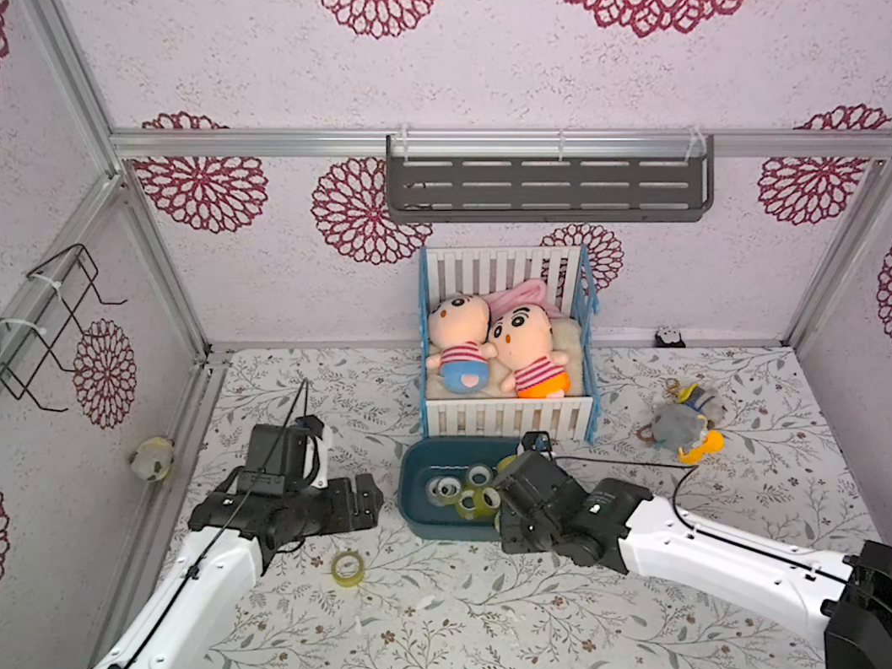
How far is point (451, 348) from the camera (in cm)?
108.1
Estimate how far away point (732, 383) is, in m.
1.186
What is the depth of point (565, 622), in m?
0.893
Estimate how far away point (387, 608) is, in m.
0.907
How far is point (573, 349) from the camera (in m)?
1.097
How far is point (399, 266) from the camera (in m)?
1.150
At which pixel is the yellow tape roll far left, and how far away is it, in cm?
(348, 569), 94.5 cm
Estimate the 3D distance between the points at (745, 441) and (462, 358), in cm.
51.6
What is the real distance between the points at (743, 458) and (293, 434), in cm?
77.1
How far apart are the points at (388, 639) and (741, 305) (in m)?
0.901
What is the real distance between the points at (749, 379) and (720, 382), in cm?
5.7
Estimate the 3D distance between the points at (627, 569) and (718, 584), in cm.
8.9
